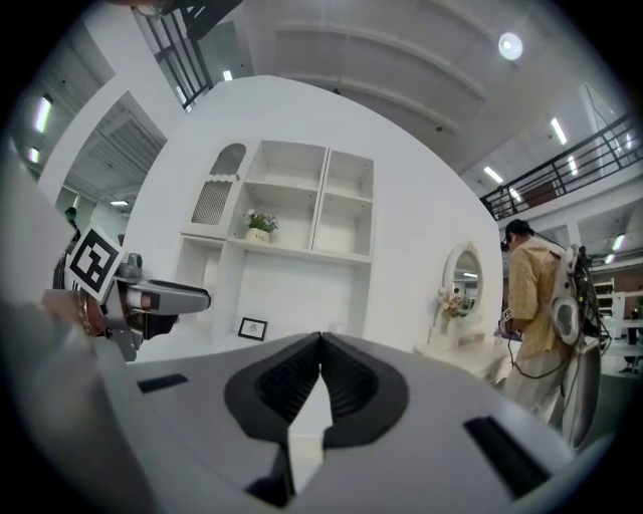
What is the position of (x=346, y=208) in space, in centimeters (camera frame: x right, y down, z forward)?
(13.3, -28.9, 84.5)

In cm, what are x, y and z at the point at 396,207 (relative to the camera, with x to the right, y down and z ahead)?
(55.4, -38.5, 104.6)

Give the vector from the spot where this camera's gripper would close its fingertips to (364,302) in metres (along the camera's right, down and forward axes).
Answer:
(0.206, 0.164, 0.595)

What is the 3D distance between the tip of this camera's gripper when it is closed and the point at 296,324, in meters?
0.82

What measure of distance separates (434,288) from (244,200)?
1.42 metres

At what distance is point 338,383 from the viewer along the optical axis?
0.265 feet

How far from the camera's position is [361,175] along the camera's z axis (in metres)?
0.94

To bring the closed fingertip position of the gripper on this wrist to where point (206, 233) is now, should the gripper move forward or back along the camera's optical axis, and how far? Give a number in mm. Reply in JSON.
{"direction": "forward", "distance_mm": 504}

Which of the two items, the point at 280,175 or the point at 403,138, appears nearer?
the point at 280,175

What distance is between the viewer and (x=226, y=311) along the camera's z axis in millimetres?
704

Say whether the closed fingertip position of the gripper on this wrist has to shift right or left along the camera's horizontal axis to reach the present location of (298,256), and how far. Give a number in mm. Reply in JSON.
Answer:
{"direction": "left", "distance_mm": 125}

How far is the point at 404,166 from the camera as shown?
3.725 feet

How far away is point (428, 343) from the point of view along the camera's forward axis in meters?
0.92

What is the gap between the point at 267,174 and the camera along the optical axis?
0.95m

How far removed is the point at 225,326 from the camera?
2.301ft

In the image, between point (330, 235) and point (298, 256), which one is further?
point (330, 235)

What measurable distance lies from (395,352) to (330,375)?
50 millimetres

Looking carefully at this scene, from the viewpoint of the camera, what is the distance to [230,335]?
709mm

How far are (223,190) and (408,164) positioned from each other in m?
1.48

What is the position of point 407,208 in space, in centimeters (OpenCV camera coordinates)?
(65.9, -39.0, 106.1)

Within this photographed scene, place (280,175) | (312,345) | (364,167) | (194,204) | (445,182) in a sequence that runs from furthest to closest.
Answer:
(445,182) → (280,175) → (364,167) → (194,204) → (312,345)

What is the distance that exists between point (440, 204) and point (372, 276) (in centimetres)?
111.6

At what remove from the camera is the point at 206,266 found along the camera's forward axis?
82.4 cm

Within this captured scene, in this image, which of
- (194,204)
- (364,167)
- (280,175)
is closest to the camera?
(194,204)

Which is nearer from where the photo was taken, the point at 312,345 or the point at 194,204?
the point at 312,345

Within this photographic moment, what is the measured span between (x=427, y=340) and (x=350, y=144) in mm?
1698

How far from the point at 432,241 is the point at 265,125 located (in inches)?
67.17
